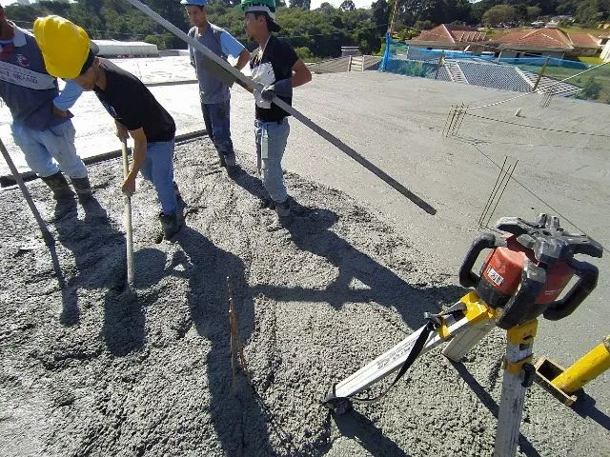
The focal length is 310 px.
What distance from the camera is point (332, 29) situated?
41.5 metres

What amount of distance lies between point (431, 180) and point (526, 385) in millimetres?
3789

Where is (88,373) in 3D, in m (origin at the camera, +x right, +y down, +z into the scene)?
(-1.44, 0.96, 2.08)

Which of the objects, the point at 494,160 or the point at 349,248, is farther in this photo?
the point at 494,160

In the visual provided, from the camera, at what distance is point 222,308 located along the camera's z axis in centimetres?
255

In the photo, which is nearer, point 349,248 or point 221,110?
point 349,248

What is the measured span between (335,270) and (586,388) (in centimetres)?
197

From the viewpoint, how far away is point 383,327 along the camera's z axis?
2.46m

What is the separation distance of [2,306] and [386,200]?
12.8 ft

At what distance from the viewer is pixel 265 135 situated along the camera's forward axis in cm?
299

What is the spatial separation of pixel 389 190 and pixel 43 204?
4211 millimetres

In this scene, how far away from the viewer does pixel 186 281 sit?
277 centimetres

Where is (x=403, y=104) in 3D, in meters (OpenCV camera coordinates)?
(2.66, -3.36, 8.46)

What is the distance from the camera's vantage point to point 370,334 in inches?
94.5

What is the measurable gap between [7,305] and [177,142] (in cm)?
341

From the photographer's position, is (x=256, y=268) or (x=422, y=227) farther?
(x=422, y=227)

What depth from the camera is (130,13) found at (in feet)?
146

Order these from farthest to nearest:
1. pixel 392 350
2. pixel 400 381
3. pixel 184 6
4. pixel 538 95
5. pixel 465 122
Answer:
pixel 538 95, pixel 465 122, pixel 184 6, pixel 400 381, pixel 392 350

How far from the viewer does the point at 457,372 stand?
217cm

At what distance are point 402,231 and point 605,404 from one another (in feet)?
6.68

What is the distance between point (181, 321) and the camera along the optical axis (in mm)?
2434

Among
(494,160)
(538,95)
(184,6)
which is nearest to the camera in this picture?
(184,6)

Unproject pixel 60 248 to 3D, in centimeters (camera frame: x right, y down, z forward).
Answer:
(-238, 19, 305)
